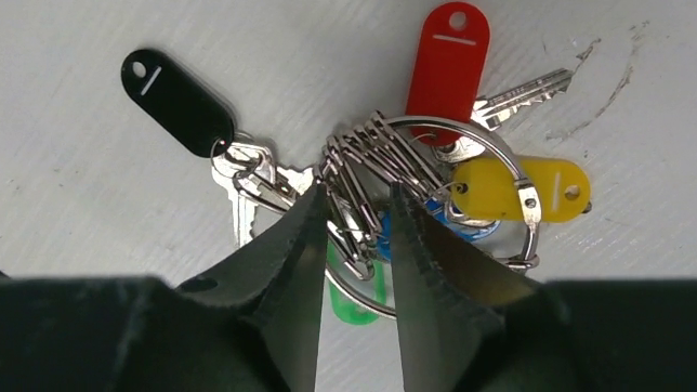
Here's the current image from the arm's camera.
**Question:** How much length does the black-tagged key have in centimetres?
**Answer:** Best guess, 4.8 centimeters.

